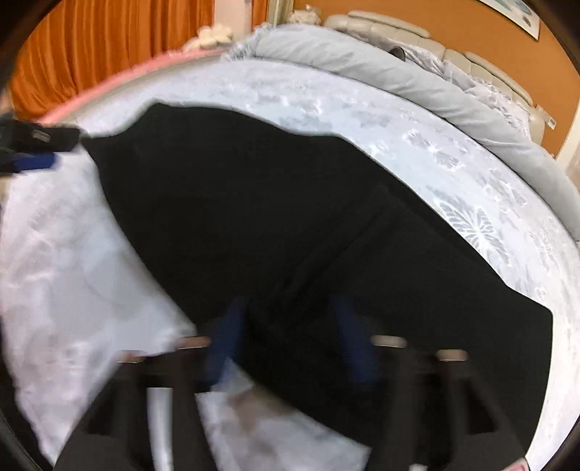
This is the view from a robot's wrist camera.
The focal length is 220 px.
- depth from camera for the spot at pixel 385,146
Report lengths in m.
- 0.297 m
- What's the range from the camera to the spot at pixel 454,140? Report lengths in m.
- 0.416 m
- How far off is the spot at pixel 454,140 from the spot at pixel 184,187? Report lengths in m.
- 0.599 m
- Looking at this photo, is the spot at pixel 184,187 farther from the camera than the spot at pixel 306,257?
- Yes
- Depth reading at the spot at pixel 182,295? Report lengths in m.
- 0.135 m
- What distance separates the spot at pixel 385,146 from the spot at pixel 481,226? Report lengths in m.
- 0.183 m
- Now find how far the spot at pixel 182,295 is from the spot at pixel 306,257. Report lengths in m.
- 0.088 m
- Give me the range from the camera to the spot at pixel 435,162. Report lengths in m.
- 0.298 m
